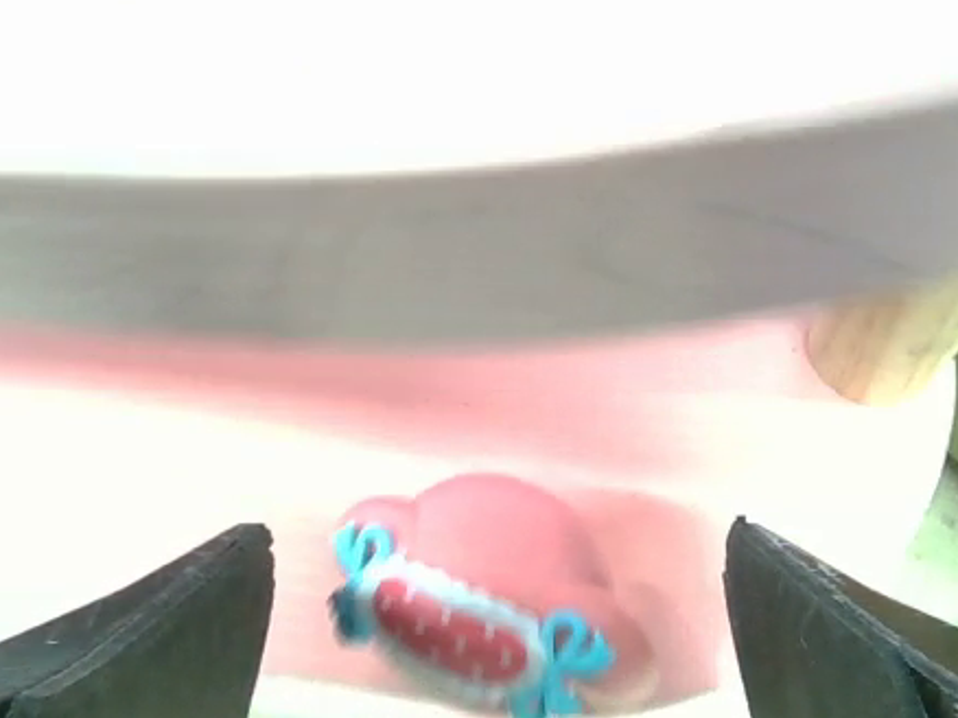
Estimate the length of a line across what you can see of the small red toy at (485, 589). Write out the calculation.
Actual size ≈ 3.9 cm
Edges: (464, 475), (508, 714)
Size in the image = √((508 - 464)² + (714 - 475)²) = 243 px
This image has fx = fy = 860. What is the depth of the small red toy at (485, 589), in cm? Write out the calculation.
Depth = focal length × actual size / size in the image = 860 × 3.9 / 243 = 13.8 cm
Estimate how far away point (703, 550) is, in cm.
18.1
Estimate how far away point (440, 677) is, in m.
0.129
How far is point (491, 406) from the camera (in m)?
0.201
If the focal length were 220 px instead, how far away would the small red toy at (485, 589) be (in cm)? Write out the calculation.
Depth = focal length × actual size / size in the image = 220 × 3.9 / 243 = 3.5 cm
